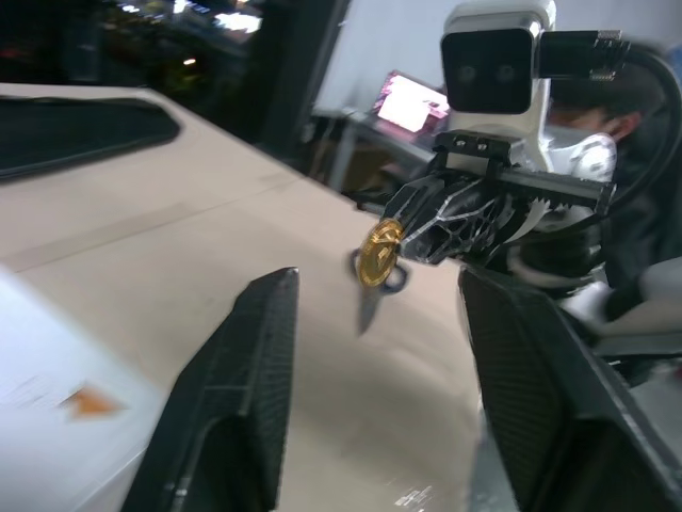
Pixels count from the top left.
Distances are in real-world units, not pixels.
How far is the point at (507,206) to the point at (81,276)? Round it.
Around 0.31 m.
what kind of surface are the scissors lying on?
a light beige tabletop
Determine the distance from the coin at pixel (378,253) to the point at (542,118). Round it.
Around 0.12 m.
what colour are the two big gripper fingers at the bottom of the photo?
they're black.
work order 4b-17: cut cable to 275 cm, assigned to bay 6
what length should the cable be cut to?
275 cm
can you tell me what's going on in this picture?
a robot gripper is holding up a shiny gold coin over a table, with scissors behind it and the black fingers of another gripper in the foreground.
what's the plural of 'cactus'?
cacti or cactuses
